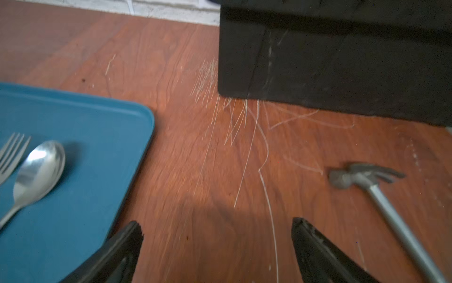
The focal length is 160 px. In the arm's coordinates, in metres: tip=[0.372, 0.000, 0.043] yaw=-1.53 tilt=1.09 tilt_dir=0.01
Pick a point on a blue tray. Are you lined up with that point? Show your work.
Blue tray: pixel (58, 230)
Going straight down, the gripper lands at: (216, 237)
Gap right in the image ≈ -0.124 m
Gap up in the image ≈ 0.003 m
Image right, in the arm's axes = (cos(yaw), sin(yaw)) = (cos(-1.53), sin(-1.53)) = (0.041, -0.999)
Image up, in the arm's axes = (-sin(yaw), cos(yaw)) = (0.999, 0.041)
Move = gap right · image right + gap up · image up = -0.124 · (0.041, -0.999) + 0.003 · (0.999, 0.041) = (-0.002, 0.124) m
Goal = tip + move = (0.372, 0.000) + (-0.002, 0.124) = (0.370, 0.124) m
Length of the move = √((-0.002)² + 0.124²) = 0.124 m
Lined up (within 0.02 m)? 0.124 ≥ 0.02, so no
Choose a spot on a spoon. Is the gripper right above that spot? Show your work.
Spoon: pixel (43, 165)
Going straight down, the gripper lands at: (216, 237)
Gap right in the image ≈ -0.154 m
Gap up in the image ≈ 0.047 m
Image right, in the arm's axes = (cos(yaw), sin(yaw)) = (cos(-1.53), sin(-1.53)) = (0.041, -0.999)
Image up, in the arm's axes = (-sin(yaw), cos(yaw)) = (0.999, 0.041)
Move = gap right · image right + gap up · image up = -0.154 · (0.041, -0.999) + 0.047 · (0.999, 0.041) = (0.041, 0.156) m
Goal = tip + move = (0.372, 0.000) + (0.041, 0.156) = (0.413, 0.156) m
Length of the move = √(0.041² + 0.156²) = 0.161 m
Lined up (within 0.02 m)? 0.161 ≥ 0.02, so no
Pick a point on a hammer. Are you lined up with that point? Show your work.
Hammer: pixel (363, 174)
Going straight down, the gripper lands at: (216, 237)
Gap right in the image ≈ 0.137 m
Gap up in the image ≈ 0.049 m
Image right, in the arm's axes = (cos(yaw), sin(yaw)) = (cos(-1.53), sin(-1.53)) = (0.041, -0.999)
Image up, in the arm's axes = (-sin(yaw), cos(yaw)) = (0.999, 0.041)
Move = gap right · image right + gap up · image up = 0.137 · (0.041, -0.999) + 0.049 · (0.999, 0.041) = (0.055, -0.135) m
Goal = tip + move = (0.372, 0.000) + (0.055, -0.135) = (0.427, -0.135) m
Length of the move = √(0.055² + (-0.135)²) = 0.146 m
Lined up (within 0.02 m)? 0.146 ≥ 0.02, so no
